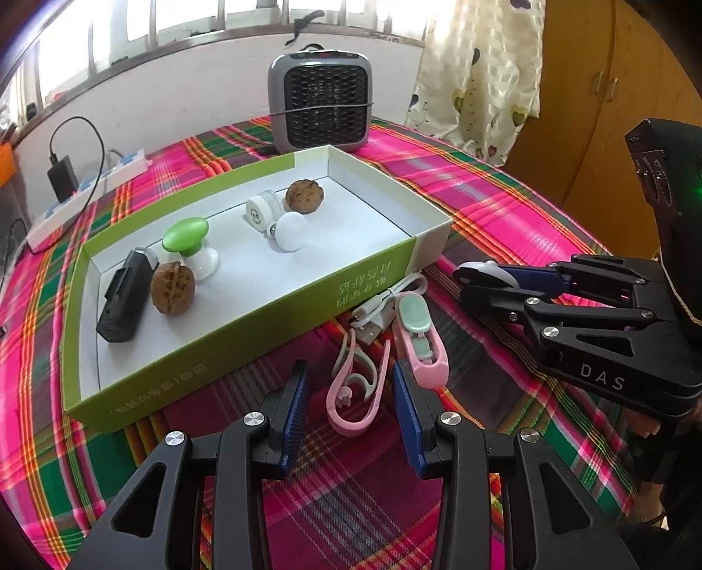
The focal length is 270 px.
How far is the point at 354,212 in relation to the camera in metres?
0.209

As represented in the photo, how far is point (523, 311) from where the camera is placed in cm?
11.2

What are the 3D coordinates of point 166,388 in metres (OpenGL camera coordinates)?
(-0.083, -0.041, -0.097)

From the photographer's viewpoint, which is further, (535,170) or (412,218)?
(535,170)

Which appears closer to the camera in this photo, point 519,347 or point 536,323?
point 536,323

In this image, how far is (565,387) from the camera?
0.122 metres

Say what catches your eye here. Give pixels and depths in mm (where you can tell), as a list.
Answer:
- white USB cable (386, 307)
- green-and-white open box (263, 307): 105 mm
- green-capped knob (187, 239): 138 mm
- pink clip (356, 395): 122 mm
- white ball (290, 230): 165 mm
- white power strip (84, 197)

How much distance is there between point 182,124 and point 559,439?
68.5cm

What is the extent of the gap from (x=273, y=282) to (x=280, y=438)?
10.6cm

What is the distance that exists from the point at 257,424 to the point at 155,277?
0.348 feet

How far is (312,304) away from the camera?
12.4 cm

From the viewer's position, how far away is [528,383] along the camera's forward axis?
12.6cm

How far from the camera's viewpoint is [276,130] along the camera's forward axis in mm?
248

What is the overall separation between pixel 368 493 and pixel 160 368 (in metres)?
0.100

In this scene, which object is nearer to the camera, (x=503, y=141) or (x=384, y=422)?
(x=384, y=422)

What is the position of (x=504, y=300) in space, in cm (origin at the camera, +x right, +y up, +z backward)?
(8.1, -0.1, -12.7)

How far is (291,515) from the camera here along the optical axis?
8.4 centimetres

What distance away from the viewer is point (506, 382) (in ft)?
0.417
